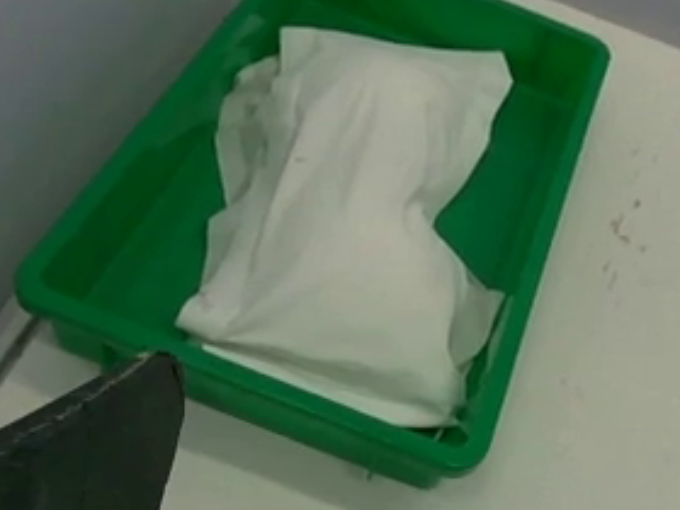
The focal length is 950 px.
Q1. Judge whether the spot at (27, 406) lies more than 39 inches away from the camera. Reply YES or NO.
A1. NO

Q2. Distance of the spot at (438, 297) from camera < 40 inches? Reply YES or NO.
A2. YES

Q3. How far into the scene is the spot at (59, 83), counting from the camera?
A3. 22.2 inches

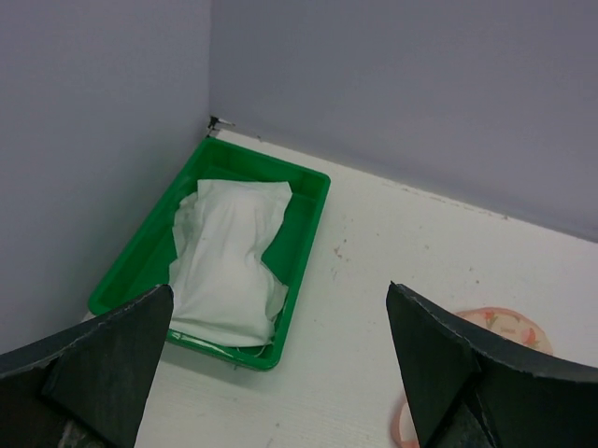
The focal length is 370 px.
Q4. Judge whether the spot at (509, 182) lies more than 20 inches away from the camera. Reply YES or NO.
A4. YES

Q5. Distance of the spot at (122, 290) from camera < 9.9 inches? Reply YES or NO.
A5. NO

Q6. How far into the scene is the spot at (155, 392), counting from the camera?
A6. 17.6 inches

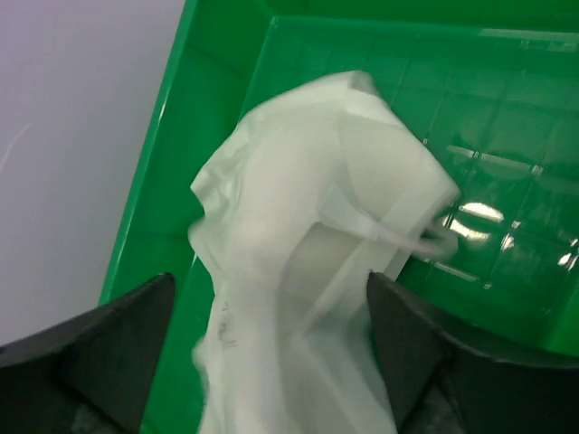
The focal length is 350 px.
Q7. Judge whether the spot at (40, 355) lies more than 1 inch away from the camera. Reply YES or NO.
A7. YES

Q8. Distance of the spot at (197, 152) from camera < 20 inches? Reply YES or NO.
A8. YES

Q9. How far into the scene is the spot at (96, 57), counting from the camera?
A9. 9.0 inches

